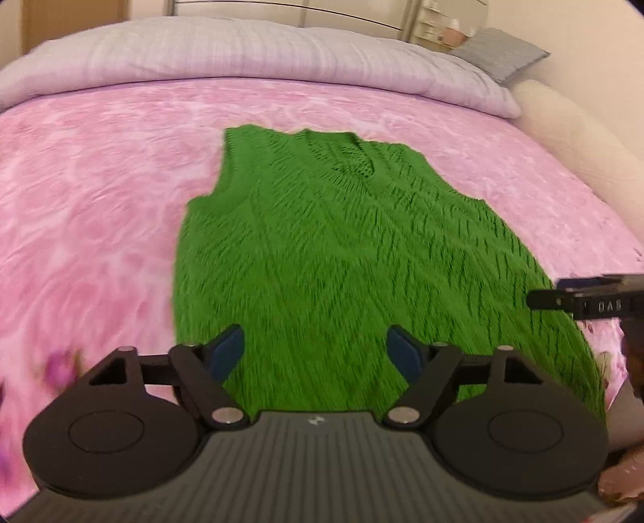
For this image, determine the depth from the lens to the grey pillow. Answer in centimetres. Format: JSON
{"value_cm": 86.2}

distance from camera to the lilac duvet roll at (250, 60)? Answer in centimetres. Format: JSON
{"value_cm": 59.1}

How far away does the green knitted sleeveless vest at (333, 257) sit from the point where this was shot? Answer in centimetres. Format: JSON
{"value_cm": 24.2}

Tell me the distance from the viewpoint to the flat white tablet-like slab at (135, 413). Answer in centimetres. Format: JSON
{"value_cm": null}

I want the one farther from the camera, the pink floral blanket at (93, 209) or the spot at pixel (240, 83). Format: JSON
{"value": "spot at pixel (240, 83)"}

